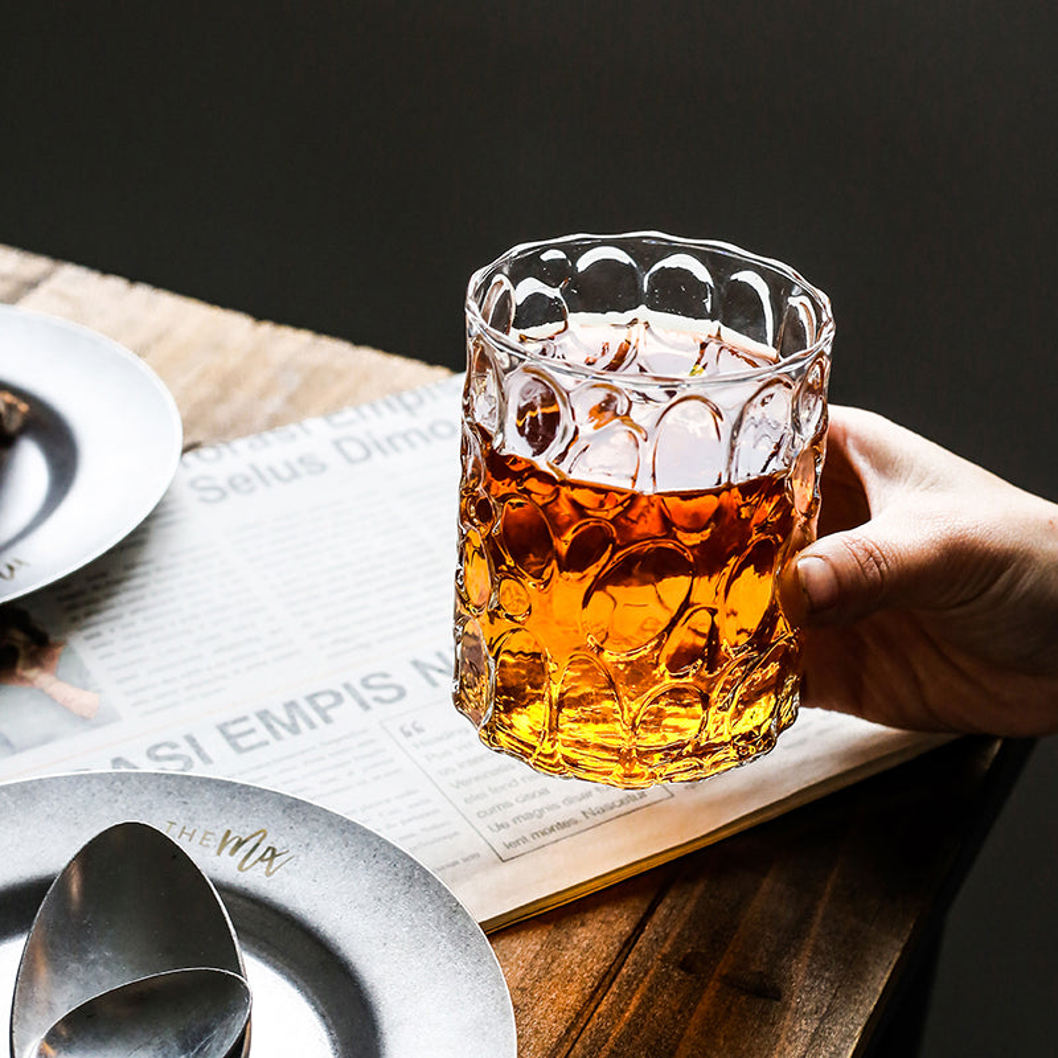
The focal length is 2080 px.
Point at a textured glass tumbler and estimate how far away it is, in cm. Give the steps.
Location: (636, 503)
Edge pixels: (612, 784), (656, 233)
Size in the image = sqrt((656 - 612)^2 + (784 - 233)^2) = 553 px
Real size: about 12.0 cm
Distance from the camera = focal length * real size / size in the image = 2080 * 12.0 / 553 = 45.1 cm
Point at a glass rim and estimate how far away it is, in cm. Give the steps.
Location: (650, 378)
Edge pixels: (467, 302), (832, 323)
Size in the image = sqrt((832 - 467)^2 + (323 - 302)^2) = 366 px
Real size: about 7.8 cm
Distance from the camera = focal length * real size / size in the image = 2080 * 7.8 / 366 = 44.3 cm
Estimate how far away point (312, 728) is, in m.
0.517
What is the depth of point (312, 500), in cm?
61.4
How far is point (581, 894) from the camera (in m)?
0.473
